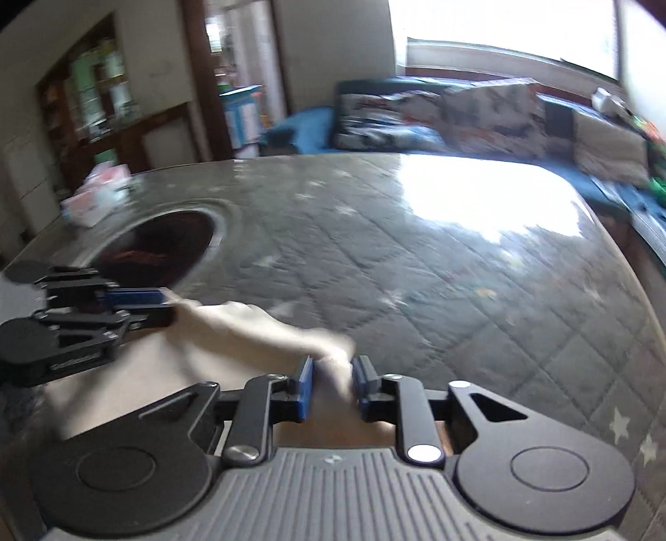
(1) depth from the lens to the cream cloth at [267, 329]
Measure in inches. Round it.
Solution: ~7 inches
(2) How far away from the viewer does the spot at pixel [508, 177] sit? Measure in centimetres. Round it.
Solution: ~41 centimetres
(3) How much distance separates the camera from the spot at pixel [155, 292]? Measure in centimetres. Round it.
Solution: ~23 centimetres
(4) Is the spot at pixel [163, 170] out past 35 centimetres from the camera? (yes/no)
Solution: yes
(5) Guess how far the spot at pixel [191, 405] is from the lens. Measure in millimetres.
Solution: ~73 millimetres
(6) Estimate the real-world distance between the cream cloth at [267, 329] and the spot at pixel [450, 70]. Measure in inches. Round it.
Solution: ~94 inches
